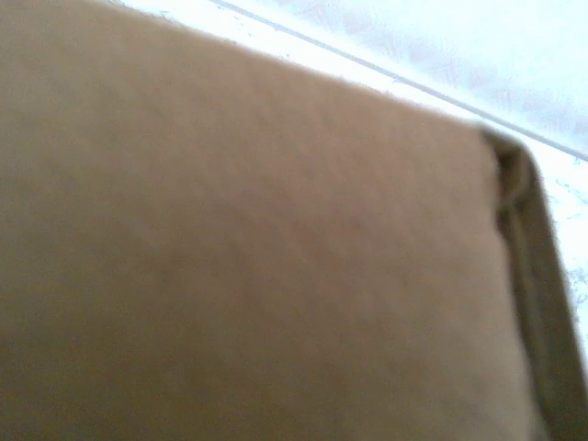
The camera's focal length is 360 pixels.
Estimate the camera's range to the surface at (x=548, y=38).
29.1 cm.
Let me check the distance from the surface at (x=502, y=15) to the surface at (x=467, y=110).
7.6 cm.
is the camera less than 10 cm away from the surface at (x=309, y=54)
No.
Please report the distance between the lens and the surface at (x=540, y=87).
33.0 cm.
Find the depth of the surface at (x=369, y=77).
29.6 cm.
